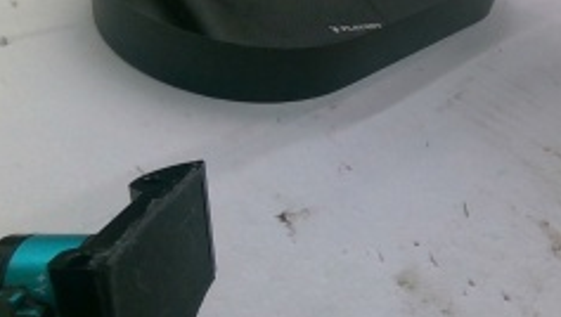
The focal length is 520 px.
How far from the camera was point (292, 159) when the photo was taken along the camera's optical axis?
0.219 m

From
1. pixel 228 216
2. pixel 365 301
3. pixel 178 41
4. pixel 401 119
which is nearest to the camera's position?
pixel 365 301

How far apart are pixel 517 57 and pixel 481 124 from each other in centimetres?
9.0

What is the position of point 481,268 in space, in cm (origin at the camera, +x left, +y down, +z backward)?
(-7.8, 4.2, -18.7)

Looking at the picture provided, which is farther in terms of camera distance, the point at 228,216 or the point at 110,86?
the point at 110,86

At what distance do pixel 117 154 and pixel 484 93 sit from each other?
0.633ft

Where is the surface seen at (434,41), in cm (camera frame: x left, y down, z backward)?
(-9.5, -7.2, -31.0)

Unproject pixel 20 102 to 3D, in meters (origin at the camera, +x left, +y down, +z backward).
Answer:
(0.102, -0.022, -0.224)

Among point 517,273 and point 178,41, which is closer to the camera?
point 517,273

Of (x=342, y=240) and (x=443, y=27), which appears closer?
(x=342, y=240)

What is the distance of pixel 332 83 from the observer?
255 millimetres

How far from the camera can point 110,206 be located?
0.190 meters

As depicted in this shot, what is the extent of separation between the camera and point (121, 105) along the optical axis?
231 millimetres

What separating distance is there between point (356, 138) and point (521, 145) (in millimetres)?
89

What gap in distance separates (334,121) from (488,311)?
0.110 meters

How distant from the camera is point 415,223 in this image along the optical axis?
20.1 cm

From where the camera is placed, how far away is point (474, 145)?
0.243 m

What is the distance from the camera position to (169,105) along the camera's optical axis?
236mm

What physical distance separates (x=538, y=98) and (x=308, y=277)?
7.63 inches

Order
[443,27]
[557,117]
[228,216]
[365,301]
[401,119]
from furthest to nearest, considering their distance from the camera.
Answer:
[443,27] > [557,117] > [401,119] > [228,216] > [365,301]

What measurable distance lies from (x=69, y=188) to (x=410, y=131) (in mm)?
147

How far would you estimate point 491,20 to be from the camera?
351 mm

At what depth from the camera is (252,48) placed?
0.741ft
